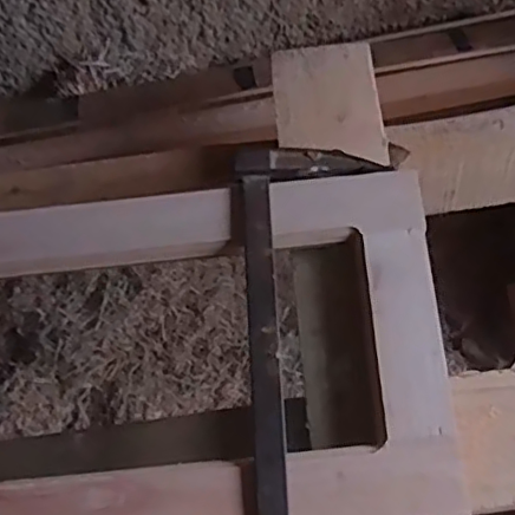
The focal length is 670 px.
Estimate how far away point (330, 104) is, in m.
0.740
